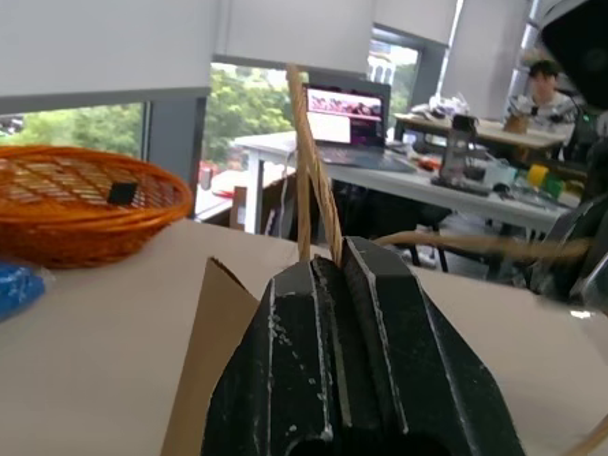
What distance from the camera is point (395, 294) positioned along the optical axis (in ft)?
0.239

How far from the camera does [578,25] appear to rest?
0.588 feet

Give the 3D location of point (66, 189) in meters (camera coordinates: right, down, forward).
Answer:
(-0.296, -0.049, 0.661)

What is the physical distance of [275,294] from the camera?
0.247 ft

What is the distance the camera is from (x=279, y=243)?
68.5 cm

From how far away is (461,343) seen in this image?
0.224 feet

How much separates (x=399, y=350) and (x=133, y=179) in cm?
65.4

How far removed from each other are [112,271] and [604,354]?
0.502 meters

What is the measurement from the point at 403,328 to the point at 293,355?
1.4 centimetres

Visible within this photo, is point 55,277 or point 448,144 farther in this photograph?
point 448,144

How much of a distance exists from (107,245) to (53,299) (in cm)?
7.3

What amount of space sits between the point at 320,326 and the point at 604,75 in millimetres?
164

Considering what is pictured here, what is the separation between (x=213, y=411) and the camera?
0.207 ft

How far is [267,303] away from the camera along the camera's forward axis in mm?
73

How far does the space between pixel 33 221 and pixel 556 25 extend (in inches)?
16.52

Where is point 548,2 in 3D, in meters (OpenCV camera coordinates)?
(0.087, -0.081, 0.195)

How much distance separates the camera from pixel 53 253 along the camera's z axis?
49.8cm

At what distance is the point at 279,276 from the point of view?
0.267 feet

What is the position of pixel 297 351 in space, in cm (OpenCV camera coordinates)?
(-0.1, 1.5, 6.5)
